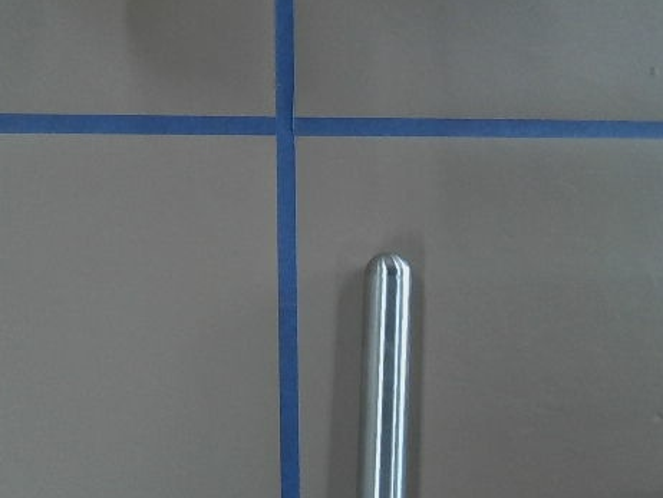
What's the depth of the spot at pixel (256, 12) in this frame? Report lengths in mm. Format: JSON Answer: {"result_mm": 347}
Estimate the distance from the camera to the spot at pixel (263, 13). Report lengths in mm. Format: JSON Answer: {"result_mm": 348}
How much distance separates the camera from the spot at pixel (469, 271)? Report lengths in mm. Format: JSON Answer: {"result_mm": 362}
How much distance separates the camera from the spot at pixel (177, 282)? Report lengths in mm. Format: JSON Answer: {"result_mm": 336}
